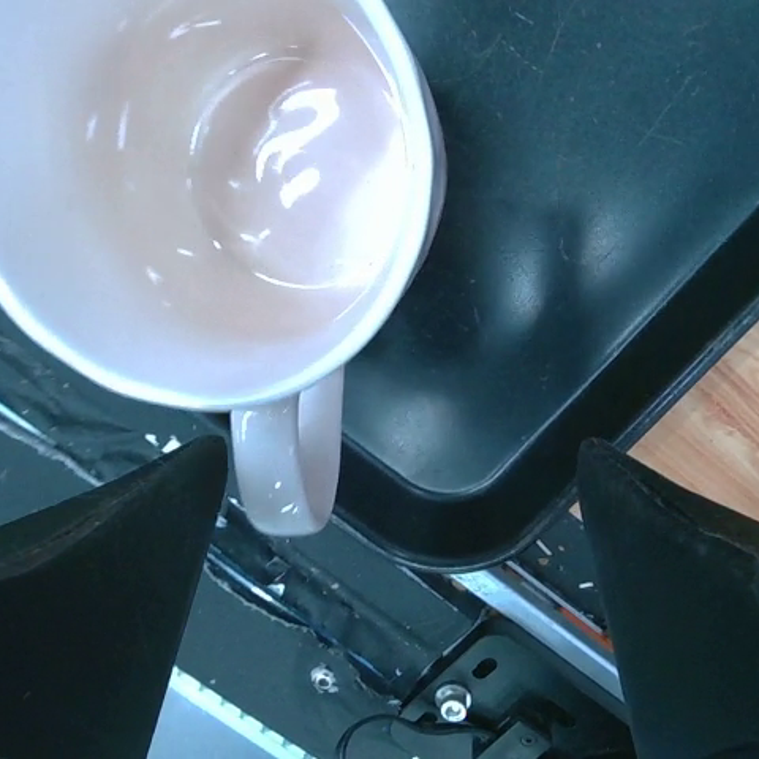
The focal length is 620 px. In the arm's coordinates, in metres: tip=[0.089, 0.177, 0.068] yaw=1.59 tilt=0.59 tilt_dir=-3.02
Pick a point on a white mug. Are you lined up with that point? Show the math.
White mug: pixel (7, 59)
Spot straight below the gripper: (417, 386)
Error right in the picture ≈ -0.067 m
Error up in the picture ≈ 0.084 m
Picture right, in the arm's axes = (cos(yaw), sin(yaw)) = (cos(1.59), sin(1.59)) = (-0.019, 1.000)
Picture up, in the arm's axes = (-sin(yaw), cos(yaw)) = (-1.000, -0.019)
Move = error right × picture right + error up × picture up = -0.067 × (-0.019, 1.000) + 0.084 × (-1.000, -0.019) = (-0.083, -0.069) m
New position = tip + move = (0.089, 0.177) + (-0.083, -0.069) = (0.006, 0.108) m
Length of the move = √((-0.083)² + (-0.069)²) = 0.108 m
Lined up (within 0.02 m)? 0.108 ≥ 0.02, so no
